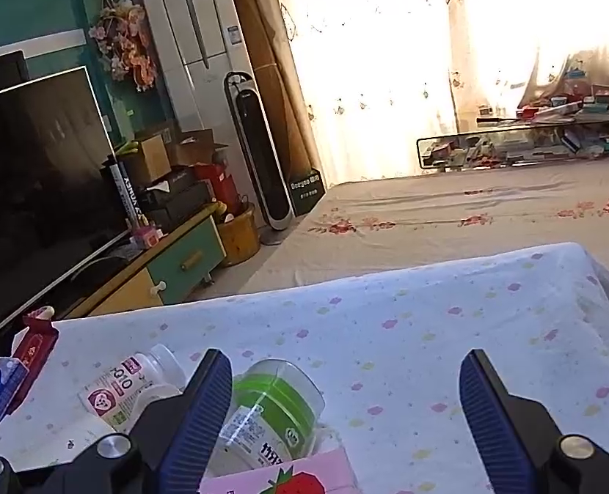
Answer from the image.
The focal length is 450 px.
Checking the spot at (78, 121) against the green-lidded jar at (269, 416), the one with less depth is the green-lidded jar at (269, 416).
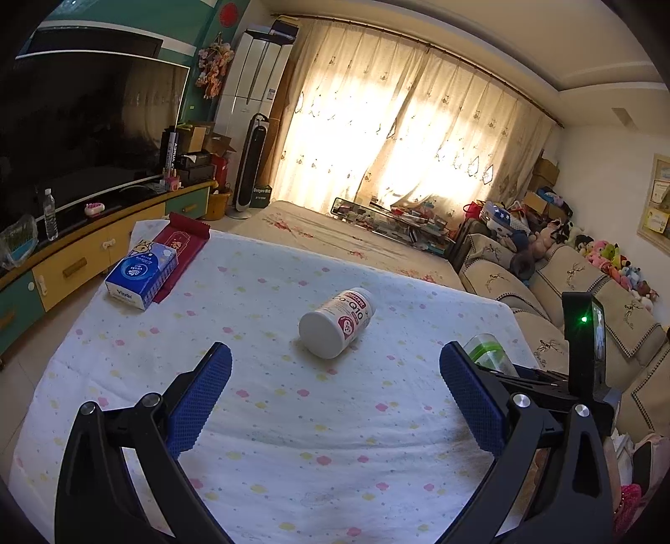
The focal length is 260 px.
Checking the white pill bottle at (337, 322) against the spot at (302, 78), the one with less depth is the white pill bottle at (337, 322).
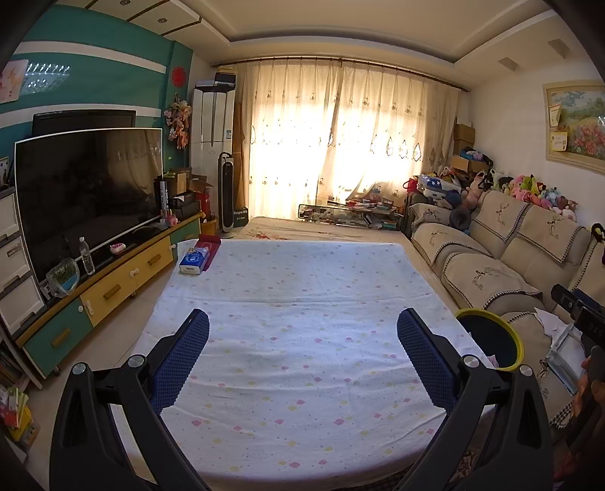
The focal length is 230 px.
Checking the red box at (210, 242) against the white dotted tablecloth at (303, 302), the one with less depth is the white dotted tablecloth.
